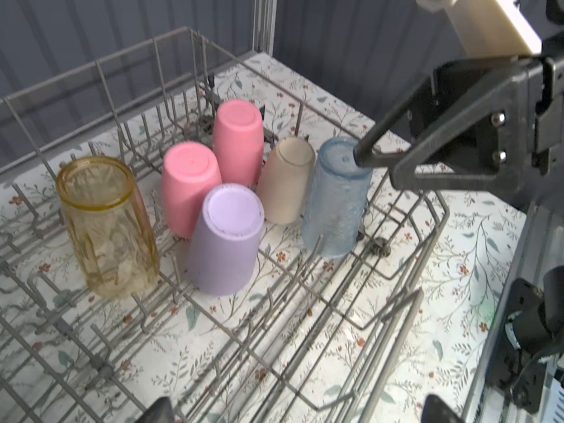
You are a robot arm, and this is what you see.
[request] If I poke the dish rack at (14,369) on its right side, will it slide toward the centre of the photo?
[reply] no
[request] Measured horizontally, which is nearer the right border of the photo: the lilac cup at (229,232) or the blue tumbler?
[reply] the blue tumbler
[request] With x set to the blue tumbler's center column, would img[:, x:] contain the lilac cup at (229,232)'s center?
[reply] no
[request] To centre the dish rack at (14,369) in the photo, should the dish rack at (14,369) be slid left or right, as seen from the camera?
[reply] right
